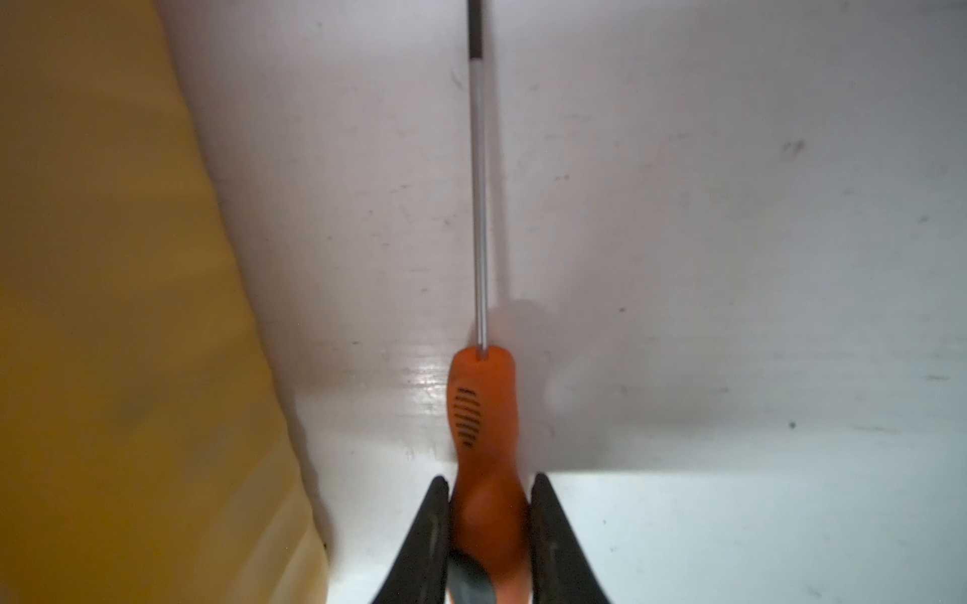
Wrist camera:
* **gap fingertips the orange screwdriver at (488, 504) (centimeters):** 2
